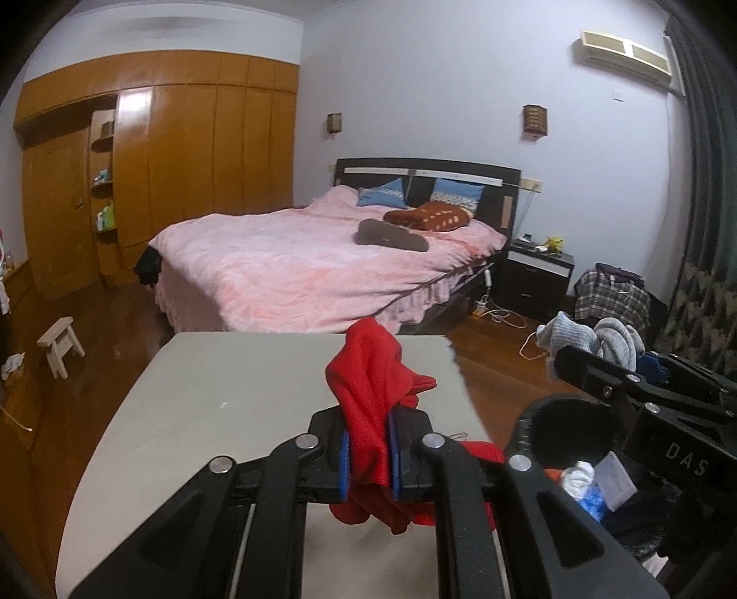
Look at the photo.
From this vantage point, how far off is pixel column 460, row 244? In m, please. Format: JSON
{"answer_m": 1.41}
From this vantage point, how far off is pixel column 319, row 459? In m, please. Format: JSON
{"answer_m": 0.07}
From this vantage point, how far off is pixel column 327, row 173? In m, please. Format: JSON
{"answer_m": 2.97}
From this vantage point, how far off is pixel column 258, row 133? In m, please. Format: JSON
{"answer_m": 2.68}
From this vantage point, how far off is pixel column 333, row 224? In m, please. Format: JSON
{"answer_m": 1.63}
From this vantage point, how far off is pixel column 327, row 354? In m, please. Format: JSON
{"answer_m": 0.50}
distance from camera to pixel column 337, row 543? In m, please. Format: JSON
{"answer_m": 0.21}
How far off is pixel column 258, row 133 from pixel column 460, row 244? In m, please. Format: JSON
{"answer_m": 2.83}
